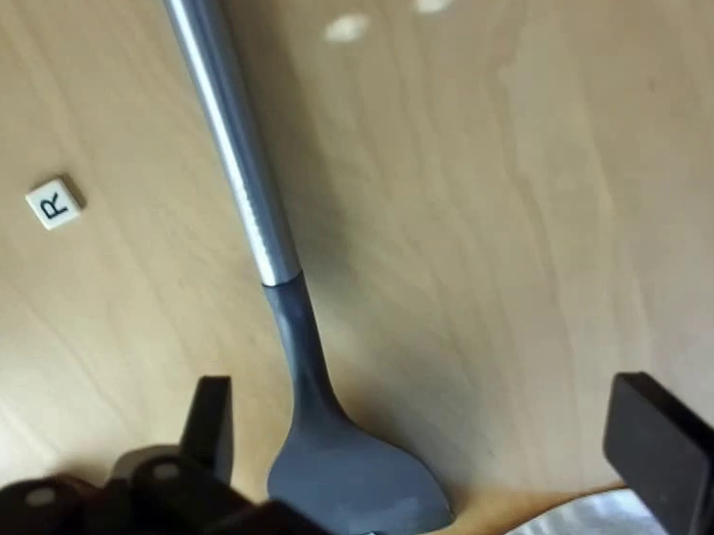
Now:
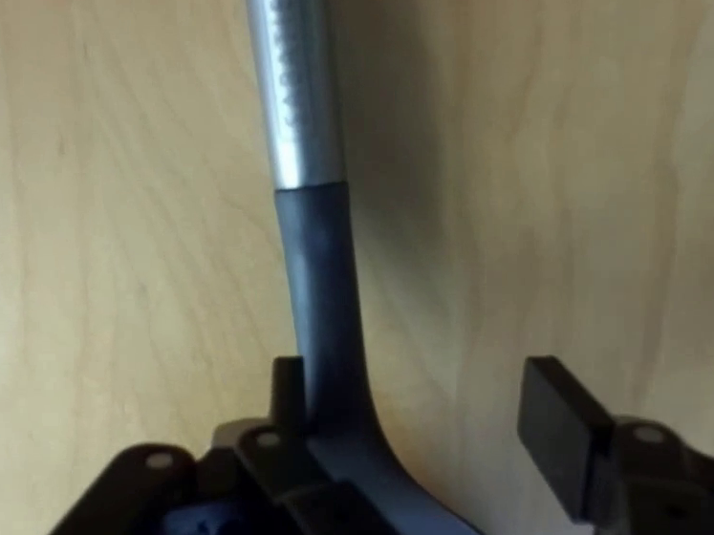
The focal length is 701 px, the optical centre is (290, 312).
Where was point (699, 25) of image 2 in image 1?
[506, 100]
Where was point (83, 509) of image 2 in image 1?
on the gripper
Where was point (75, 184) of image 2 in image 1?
[195, 298]
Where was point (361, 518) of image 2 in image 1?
on the gripper
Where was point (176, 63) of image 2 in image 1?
[223, 221]
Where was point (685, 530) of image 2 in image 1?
on the gripper
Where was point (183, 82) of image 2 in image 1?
[231, 229]
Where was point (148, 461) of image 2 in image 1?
on the gripper
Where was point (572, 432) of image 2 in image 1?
on the gripper
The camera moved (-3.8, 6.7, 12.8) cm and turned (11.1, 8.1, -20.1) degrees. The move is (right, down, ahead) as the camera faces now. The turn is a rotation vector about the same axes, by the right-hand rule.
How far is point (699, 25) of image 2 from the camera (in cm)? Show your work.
In image 1: (506, 100)
Lens distortion: small
With the camera's turn undone = (506, 100) rotated by (-11.1, -8.1, 20.1) degrees = (431, 308)
Parallax in y = 308 - 25 = 283 px
Pixels from centre = 308 - 312 = -4 px
Depth = (focal length * move down - pixels from centre * move ahead) / parallax = (701 * 6.7 - (-4) * 12.8) / 283 = (4696.7 - (-51.2)) / 283 = 4747.9 / 283 = 16.8 cm
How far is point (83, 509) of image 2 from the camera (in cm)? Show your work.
In image 1: it moves with the camera, so can't triangulate
Depth by eye ~ 10.4 cm
